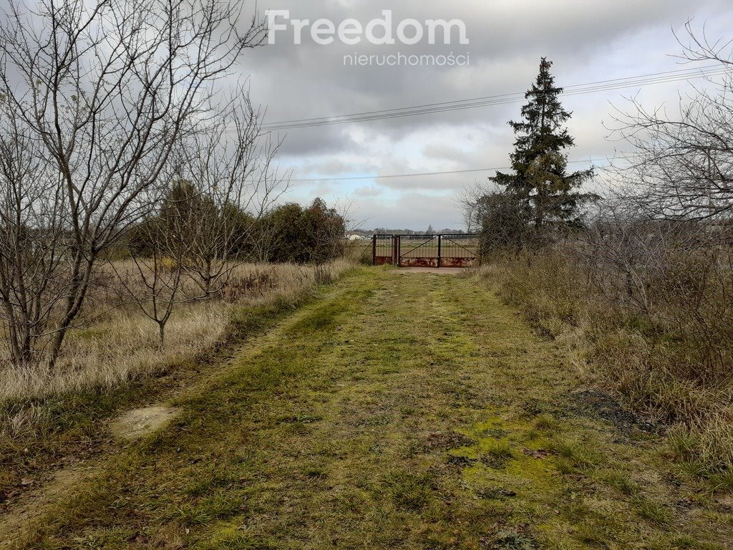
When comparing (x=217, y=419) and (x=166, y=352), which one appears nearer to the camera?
(x=217, y=419)

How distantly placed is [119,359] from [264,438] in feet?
9.33

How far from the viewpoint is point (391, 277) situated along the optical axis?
54.1 feet

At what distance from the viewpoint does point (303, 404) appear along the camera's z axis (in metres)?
4.52

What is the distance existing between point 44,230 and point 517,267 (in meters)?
11.1

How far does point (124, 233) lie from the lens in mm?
5133

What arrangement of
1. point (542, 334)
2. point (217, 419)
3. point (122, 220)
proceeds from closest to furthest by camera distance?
point (217, 419)
point (122, 220)
point (542, 334)

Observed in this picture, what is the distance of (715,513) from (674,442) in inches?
32.9

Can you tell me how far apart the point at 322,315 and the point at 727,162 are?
22.8 ft

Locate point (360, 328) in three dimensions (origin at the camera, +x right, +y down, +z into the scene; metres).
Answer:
(-0.12, 1.03, 8.11)

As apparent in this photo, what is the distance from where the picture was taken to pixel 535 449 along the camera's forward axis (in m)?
3.51

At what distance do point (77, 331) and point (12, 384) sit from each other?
180 inches

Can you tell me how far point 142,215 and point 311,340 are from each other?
3.26 metres

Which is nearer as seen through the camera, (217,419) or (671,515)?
(671,515)

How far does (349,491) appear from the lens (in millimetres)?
2920

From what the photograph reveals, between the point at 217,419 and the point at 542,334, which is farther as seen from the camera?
the point at 542,334

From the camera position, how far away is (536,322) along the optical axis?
795cm

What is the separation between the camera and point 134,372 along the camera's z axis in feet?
16.5

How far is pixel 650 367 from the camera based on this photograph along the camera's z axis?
4.62 metres

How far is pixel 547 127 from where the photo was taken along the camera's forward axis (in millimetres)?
19516

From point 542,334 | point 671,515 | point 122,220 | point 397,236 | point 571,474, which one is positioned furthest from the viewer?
point 397,236

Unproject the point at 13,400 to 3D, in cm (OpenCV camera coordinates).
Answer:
(-327, 116, 389)

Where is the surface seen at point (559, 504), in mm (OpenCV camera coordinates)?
(1267, 1506, 2758)
